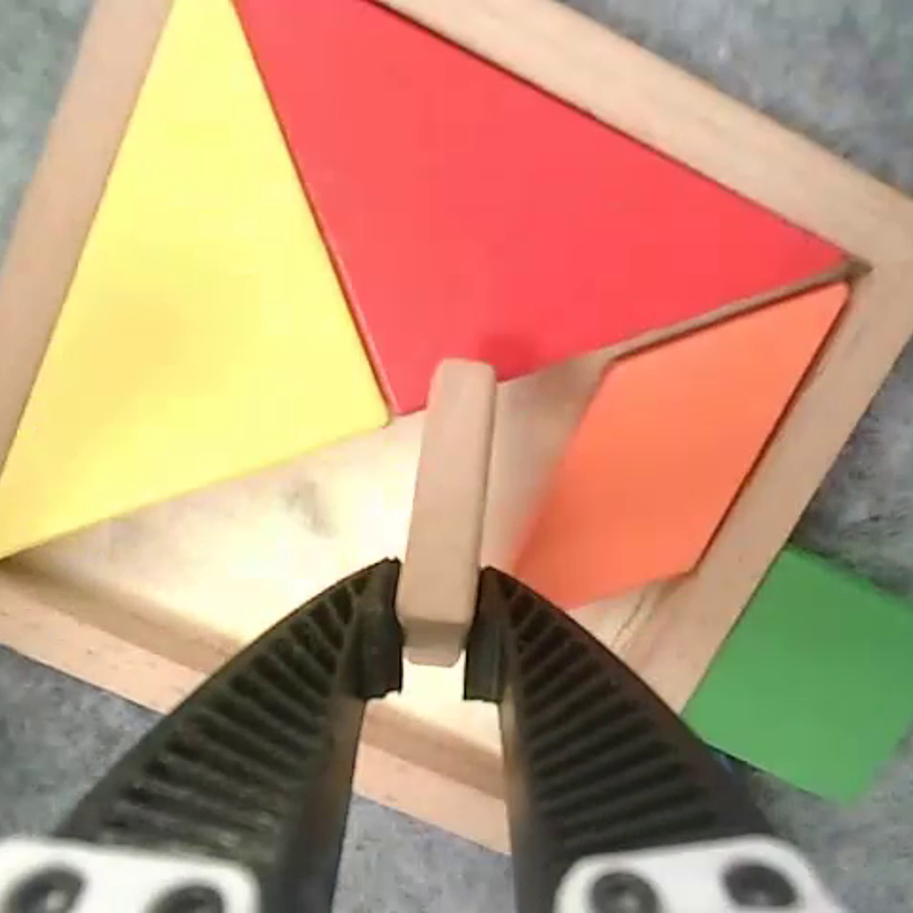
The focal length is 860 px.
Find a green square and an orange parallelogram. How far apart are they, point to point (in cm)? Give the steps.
Green square: pixel (826, 666), depth ~ 13.7 cm
Orange parallelogram: pixel (683, 447), depth ~ 12.9 cm
Offset in the image plane ~ 4.2 cm
Depth offset = 13.7 - 12.9 = 0.8 cm
Total distance = sqrt(offset in the image plane**2 + depth offset**2) = sqrt(4.2**2 + 0.8**2) = 4.3 cm
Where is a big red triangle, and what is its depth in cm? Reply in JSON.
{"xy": [512, 191], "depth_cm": 12.0}
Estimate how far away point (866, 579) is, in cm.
14.0
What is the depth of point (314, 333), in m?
0.125
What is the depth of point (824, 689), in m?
0.138
